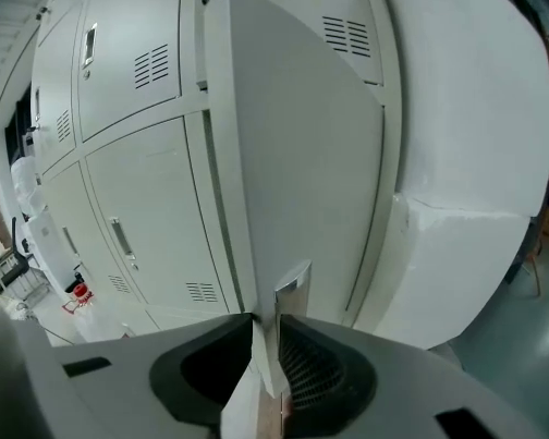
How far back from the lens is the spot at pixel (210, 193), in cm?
25.5 cm
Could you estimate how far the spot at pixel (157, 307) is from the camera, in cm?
36.9 cm
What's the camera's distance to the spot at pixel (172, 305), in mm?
359 mm
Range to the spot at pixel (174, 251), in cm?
29.6 cm
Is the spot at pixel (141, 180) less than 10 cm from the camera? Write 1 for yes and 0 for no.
0
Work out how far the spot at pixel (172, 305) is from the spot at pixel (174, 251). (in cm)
19.1 cm
